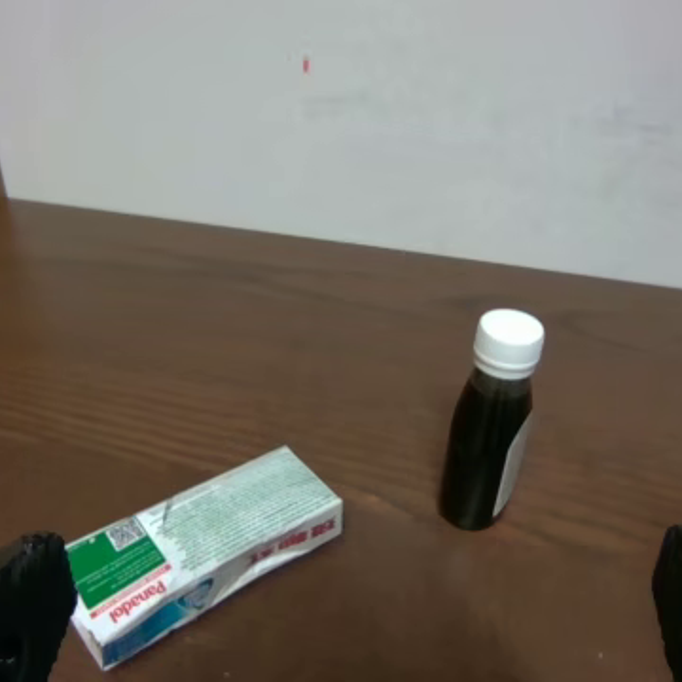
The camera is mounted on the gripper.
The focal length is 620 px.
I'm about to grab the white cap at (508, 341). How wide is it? Approximately 2.8 centimetres
